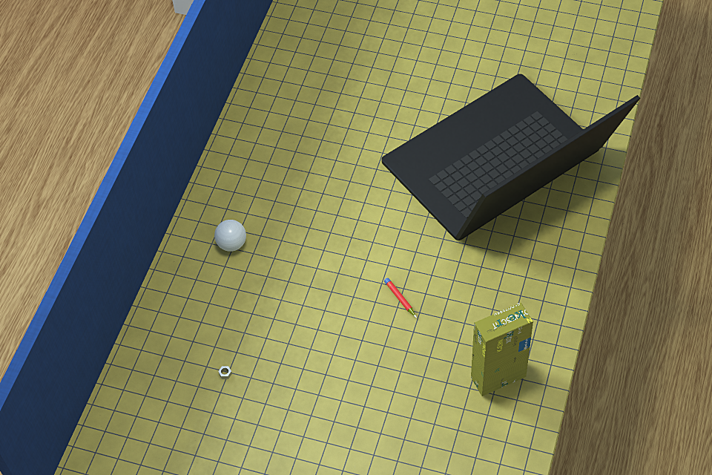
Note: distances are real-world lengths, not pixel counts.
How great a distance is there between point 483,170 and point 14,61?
5.696ft

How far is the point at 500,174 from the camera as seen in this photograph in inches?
98.20

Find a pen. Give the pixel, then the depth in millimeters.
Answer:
(399, 296), 2355 millimeters

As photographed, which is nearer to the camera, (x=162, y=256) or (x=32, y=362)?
(x=32, y=362)

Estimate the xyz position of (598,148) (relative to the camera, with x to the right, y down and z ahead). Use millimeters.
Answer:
(449, -166, 2504)

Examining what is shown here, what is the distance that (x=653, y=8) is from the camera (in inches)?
107.50

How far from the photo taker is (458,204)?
245.8 cm

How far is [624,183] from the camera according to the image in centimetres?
340.4

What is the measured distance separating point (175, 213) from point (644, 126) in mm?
1504

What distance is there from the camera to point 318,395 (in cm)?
226.2

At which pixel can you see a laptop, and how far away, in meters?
[495, 154], 2.520 meters

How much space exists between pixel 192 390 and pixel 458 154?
0.672 m

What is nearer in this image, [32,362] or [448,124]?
[32,362]

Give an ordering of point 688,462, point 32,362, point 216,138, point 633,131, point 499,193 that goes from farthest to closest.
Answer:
1. point 633,131
2. point 688,462
3. point 216,138
4. point 499,193
5. point 32,362

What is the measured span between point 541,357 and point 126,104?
171.9cm

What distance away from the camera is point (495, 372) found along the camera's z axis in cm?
220.0

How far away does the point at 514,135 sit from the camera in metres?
2.544

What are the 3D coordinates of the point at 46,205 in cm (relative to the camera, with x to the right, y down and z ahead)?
(-78.8, -8.0, 343.9)

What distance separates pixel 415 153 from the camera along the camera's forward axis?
253.0cm
